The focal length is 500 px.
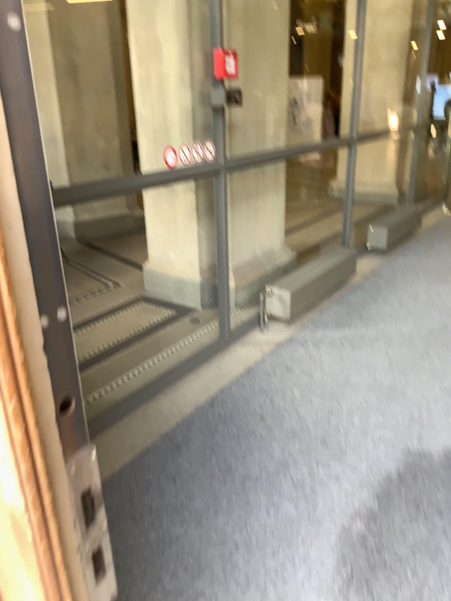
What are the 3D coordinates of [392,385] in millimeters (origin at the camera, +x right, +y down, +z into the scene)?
(924, 481, 2777)

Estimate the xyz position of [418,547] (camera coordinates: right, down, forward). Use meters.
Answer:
(0.68, 0.89, 1.78)

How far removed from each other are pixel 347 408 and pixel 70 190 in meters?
1.71

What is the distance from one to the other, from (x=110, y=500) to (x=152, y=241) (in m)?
2.35

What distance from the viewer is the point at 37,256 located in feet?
1.36

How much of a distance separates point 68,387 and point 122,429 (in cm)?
207

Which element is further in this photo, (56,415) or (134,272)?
(134,272)

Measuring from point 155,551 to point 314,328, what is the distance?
204cm

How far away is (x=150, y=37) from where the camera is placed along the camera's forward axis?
3396 mm

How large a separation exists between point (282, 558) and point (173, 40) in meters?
3.16

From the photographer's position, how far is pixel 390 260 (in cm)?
497

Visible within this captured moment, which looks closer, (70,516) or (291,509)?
(70,516)

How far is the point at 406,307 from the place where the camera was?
3.81 meters

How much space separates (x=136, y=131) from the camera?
3.80 meters

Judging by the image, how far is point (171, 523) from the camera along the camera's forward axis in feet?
6.23

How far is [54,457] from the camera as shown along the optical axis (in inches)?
17.5

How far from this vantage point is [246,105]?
3.62m

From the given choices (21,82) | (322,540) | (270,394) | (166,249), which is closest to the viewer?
(21,82)

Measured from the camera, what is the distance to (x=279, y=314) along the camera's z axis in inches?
135

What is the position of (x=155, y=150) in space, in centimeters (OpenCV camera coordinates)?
(-53, -110, 368)

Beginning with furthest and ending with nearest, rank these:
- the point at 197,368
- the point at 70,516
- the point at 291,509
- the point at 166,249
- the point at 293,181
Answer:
the point at 293,181 → the point at 166,249 → the point at 197,368 → the point at 291,509 → the point at 70,516

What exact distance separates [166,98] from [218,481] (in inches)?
103

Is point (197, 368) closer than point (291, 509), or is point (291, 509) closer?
point (291, 509)
